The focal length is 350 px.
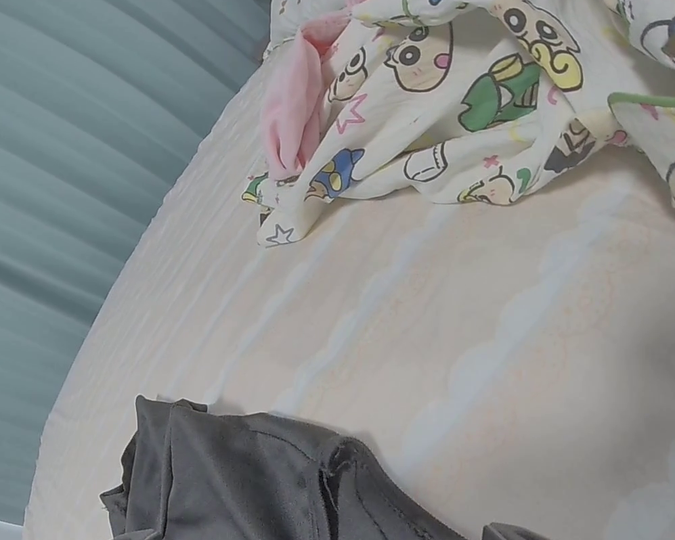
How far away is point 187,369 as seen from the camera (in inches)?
11.78

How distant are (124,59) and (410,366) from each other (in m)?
1.483

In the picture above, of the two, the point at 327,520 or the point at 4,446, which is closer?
the point at 327,520

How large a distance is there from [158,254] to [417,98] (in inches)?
25.22

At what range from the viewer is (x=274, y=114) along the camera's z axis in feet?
0.785

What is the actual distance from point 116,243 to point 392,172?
1.406m

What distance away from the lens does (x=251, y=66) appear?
1.346 metres

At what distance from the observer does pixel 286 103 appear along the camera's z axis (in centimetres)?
22.7

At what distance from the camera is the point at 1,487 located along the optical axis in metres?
1.225

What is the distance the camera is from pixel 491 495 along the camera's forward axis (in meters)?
0.097

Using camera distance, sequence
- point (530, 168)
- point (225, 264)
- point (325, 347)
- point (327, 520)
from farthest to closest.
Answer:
point (225, 264) > point (325, 347) > point (530, 168) > point (327, 520)

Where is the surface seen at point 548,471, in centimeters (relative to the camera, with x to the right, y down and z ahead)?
(7.0, 6.1, 9.1)

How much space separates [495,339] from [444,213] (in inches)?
3.17

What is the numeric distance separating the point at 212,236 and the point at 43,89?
1.193 metres

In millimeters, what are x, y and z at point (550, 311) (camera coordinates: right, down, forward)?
(80, 12, 122)

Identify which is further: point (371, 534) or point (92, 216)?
point (92, 216)

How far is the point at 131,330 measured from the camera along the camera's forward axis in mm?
541

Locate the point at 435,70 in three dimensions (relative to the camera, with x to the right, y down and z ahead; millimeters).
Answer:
(50, -103, 172)

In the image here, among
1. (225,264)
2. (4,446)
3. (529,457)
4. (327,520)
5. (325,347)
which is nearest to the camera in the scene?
(529,457)

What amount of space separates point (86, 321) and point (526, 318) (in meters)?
1.643

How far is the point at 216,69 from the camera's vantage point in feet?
4.190

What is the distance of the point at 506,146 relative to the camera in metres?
0.155

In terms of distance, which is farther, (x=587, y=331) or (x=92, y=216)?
(x=92, y=216)
